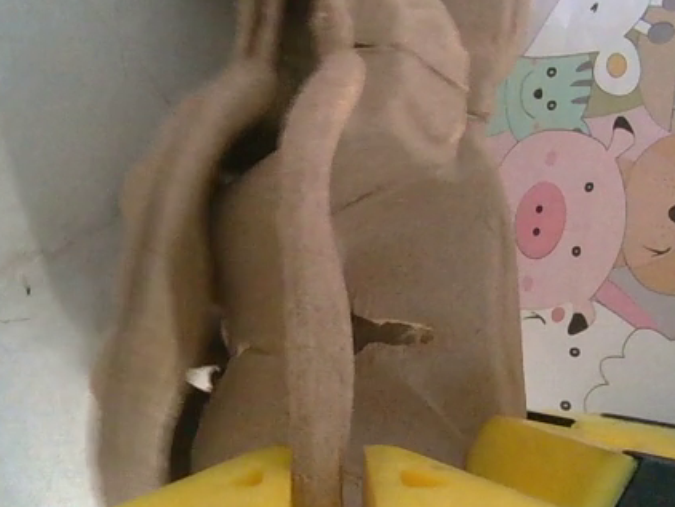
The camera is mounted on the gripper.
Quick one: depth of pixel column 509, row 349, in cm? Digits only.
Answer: 15.7
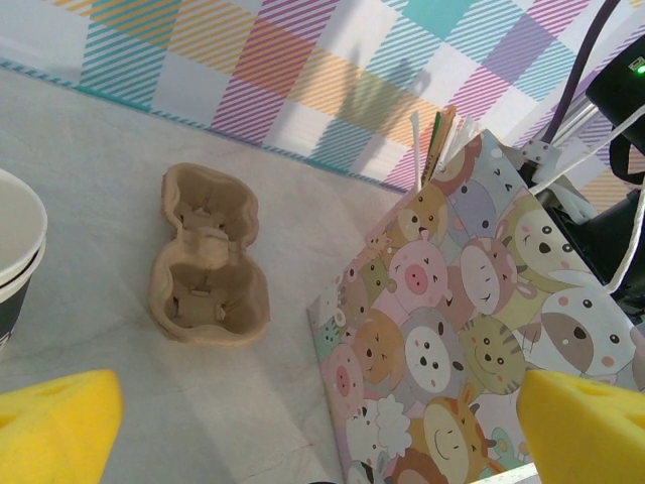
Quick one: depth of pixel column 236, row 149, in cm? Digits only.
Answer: 58.5
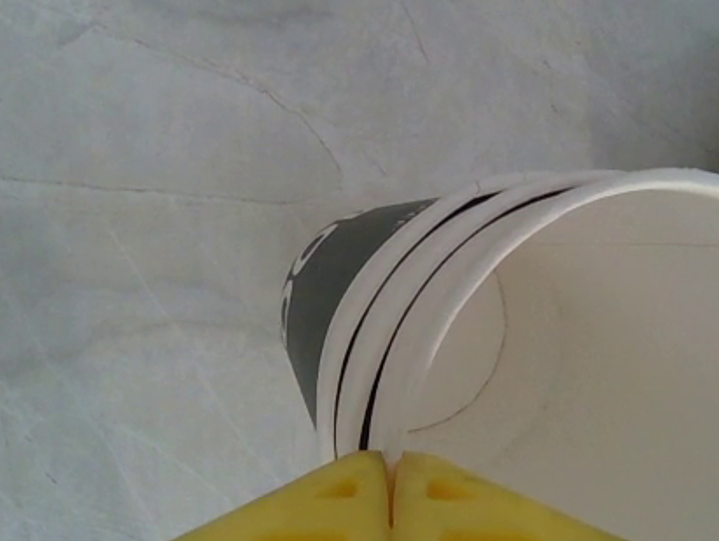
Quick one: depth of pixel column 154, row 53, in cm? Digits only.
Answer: 22.2
